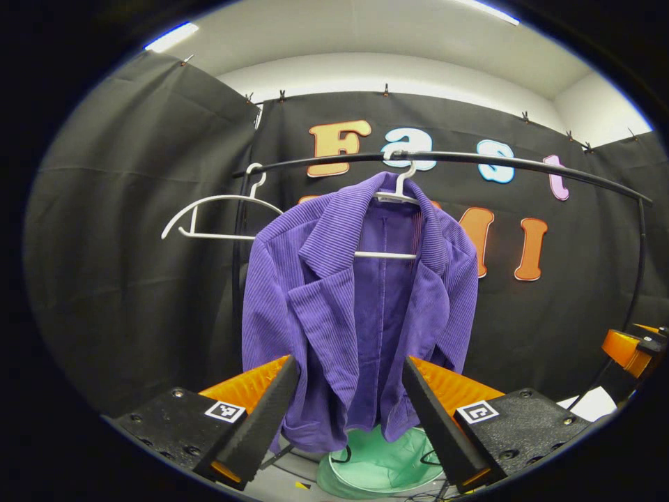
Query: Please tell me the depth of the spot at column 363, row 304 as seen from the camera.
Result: ~36.5cm
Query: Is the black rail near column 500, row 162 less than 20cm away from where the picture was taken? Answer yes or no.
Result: no
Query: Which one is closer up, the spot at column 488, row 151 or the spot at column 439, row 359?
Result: the spot at column 439, row 359
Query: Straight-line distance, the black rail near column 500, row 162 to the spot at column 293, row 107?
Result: ~108.3cm
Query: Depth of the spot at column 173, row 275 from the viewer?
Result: ~67.0cm
